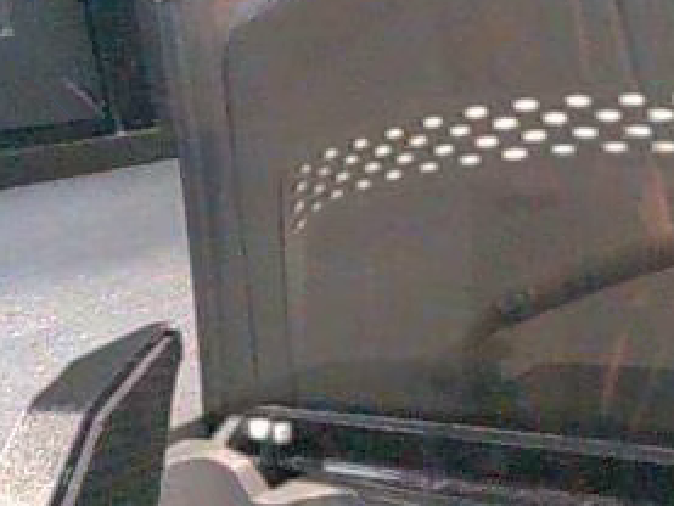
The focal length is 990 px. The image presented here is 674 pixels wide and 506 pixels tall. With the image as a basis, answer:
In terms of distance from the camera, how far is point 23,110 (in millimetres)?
667

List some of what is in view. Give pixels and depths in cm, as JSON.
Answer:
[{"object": "lid", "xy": [628, 212], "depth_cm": 37.7}]

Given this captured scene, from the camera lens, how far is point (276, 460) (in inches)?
19.66

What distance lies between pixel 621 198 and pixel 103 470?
0.32m

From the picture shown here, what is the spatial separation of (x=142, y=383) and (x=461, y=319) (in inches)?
14.22

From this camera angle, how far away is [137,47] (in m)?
0.69

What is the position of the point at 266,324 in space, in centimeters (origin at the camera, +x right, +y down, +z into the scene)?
(-3.6, 3.7, 51.9)

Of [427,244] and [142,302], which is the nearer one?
[427,244]

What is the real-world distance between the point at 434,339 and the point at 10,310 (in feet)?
1.00

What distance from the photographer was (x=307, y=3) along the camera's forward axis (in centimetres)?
45.7

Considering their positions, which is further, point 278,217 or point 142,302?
point 142,302

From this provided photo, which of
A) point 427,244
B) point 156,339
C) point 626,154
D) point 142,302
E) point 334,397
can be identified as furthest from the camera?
point 142,302

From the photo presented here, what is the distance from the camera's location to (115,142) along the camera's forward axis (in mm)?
684

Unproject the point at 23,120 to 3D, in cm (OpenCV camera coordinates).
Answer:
(-21.0, -9.0, 66.6)

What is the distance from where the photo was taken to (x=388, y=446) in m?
0.46

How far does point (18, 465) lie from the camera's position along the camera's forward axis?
8.3 cm

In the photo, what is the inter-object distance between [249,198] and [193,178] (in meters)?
0.04

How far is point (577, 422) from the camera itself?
1.382ft
